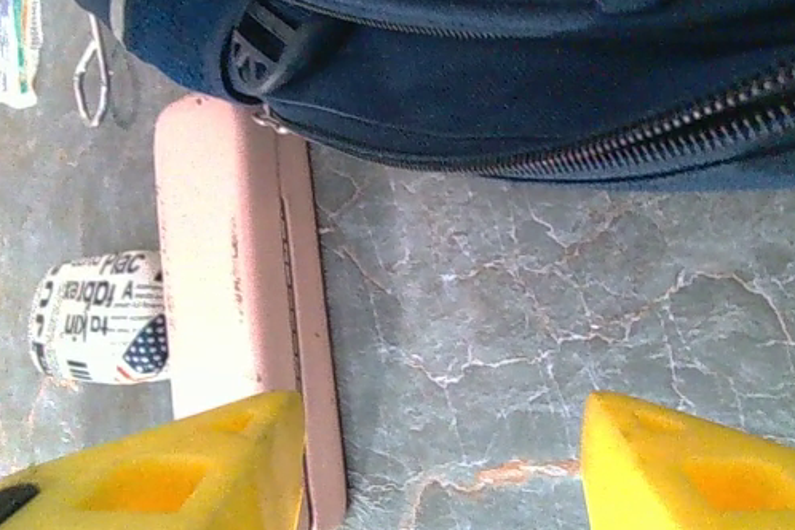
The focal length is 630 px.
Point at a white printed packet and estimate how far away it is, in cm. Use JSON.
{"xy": [98, 320], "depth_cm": 27.6}
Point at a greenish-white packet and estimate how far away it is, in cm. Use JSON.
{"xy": [5, 47], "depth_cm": 46.7}
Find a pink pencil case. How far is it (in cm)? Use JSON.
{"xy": [221, 241], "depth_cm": 21.5}
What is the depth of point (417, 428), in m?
0.197
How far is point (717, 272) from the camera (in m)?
0.136
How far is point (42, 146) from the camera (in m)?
0.431
